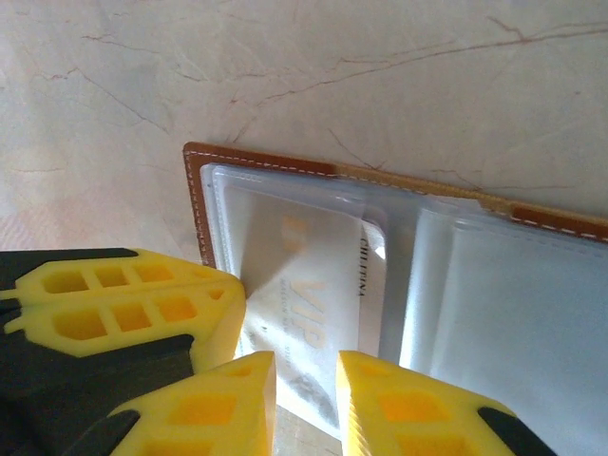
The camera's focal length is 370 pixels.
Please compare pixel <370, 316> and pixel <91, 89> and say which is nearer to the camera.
pixel <370, 316>

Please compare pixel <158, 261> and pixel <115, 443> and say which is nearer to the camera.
pixel <115, 443>

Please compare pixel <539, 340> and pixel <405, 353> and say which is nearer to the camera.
pixel <539, 340>

